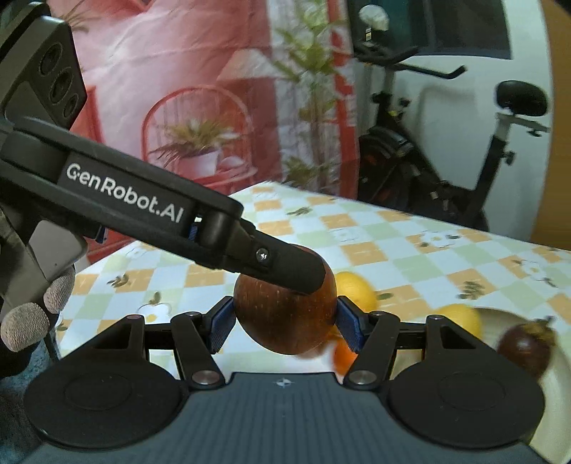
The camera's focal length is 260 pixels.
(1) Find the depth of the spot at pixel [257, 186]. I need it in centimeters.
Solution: Approx. 67.1 centimeters.
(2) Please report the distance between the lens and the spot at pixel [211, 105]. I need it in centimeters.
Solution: Approx. 82.6 centimeters.
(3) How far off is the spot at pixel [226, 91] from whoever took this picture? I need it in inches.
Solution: Approx. 32.6 inches.
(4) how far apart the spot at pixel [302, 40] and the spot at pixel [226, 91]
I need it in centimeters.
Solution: Approx. 38.6 centimeters.
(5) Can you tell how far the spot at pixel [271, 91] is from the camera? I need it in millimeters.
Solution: Approx. 900 millimeters.
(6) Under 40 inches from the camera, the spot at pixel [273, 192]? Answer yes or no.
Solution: Yes.
